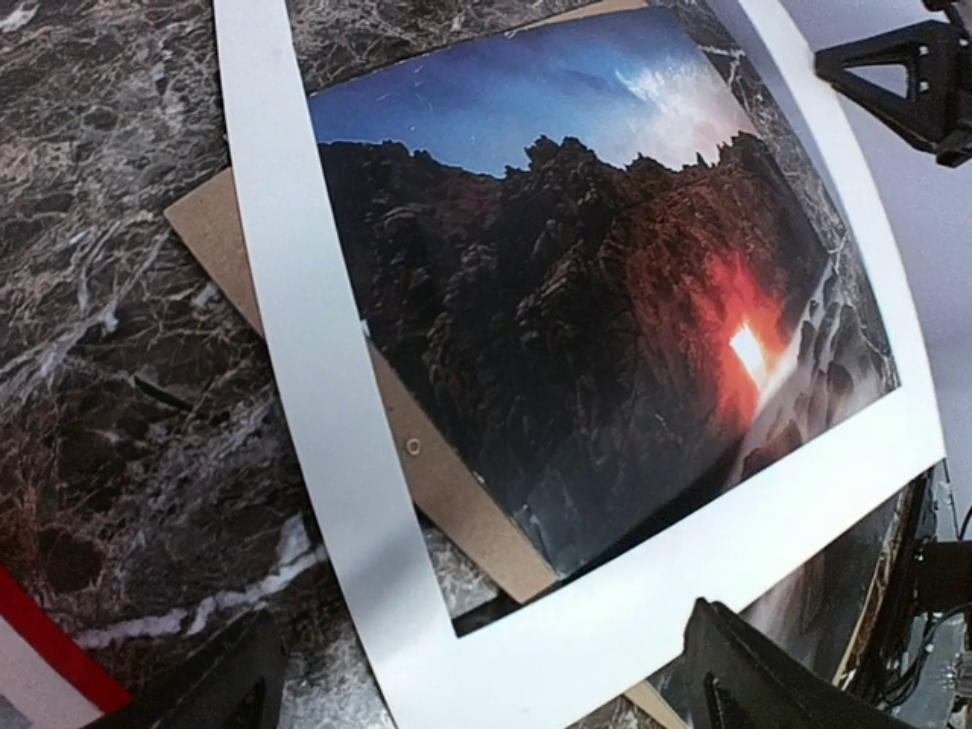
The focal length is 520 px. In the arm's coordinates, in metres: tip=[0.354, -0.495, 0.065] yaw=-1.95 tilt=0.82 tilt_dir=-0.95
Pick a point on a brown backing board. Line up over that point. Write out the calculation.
Brown backing board: at (228, 243)
Spot straight below the gripper: (404, 603)
Offset right in the picture: about -0.052 m
Offset up in the picture: about 0.091 m
Picture right, in the arm's axes = (cos(yaw), sin(yaw)) = (cos(-1.95), sin(-1.95)) = (-0.370, -0.929)
Picture up, in the arm's axes = (-sin(yaw), cos(yaw)) = (0.929, -0.370)
Move = offset right * picture right + offset up * picture up = -0.052 * (-0.370, -0.929) + 0.091 * (0.929, -0.370) = (0.104, 0.015) m
New position = tip + move = (0.354, -0.495) + (0.104, 0.015) = (0.458, -0.480) m
Distance to move = sqrt(0.104^2 + 0.015^2) = 0.105 m
Already lined up (within 0.02 m)? 0.105 >= 0.02, so no
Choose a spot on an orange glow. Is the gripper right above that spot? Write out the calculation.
Orange glow: at (749, 353)
Spot straight below the gripper: (404, 603)
Offset right in the picture: about 0.168 m
Offset up in the picture: about 0.089 m
Picture right, in the arm's axes = (cos(yaw), sin(yaw)) = (cos(-1.95), sin(-1.95)) = (-0.370, -0.929)
Picture up, in the arm's axes = (-sin(yaw), cos(yaw)) = (0.929, -0.370)
Move = offset right * picture right + offset up * picture up = 0.168 * (-0.370, -0.929) + 0.089 * (0.929, -0.370) = (0.021, -0.189) m
New position = tip + move = (0.354, -0.495) + (0.021, -0.189) = (0.375, -0.684) m
Distance to move = sqrt(0.021^2 + (-0.189)^2) = 0.190 m
Lined up (within 0.02 m)? 0.190 >= 0.02, so no
